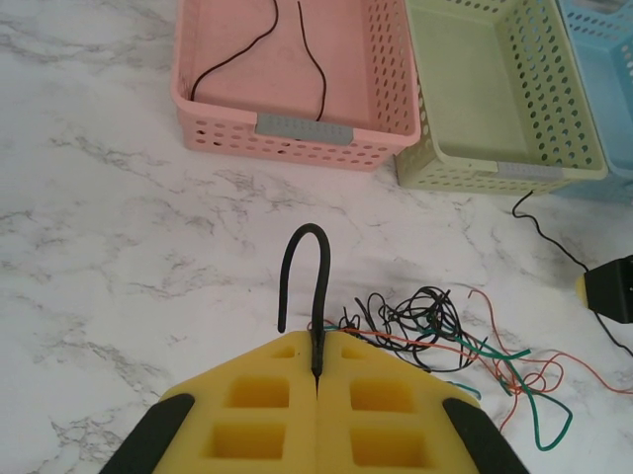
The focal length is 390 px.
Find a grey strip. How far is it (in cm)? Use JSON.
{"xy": [273, 125], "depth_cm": 30.1}
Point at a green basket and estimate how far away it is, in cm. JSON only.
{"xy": [508, 128], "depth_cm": 48.5}
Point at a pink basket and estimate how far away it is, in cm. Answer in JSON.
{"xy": [271, 91], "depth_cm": 40.3}
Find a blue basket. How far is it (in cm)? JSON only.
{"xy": [600, 37], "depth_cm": 57.4}
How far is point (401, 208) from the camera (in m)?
0.41
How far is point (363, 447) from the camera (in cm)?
6.1
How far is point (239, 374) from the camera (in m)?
0.07
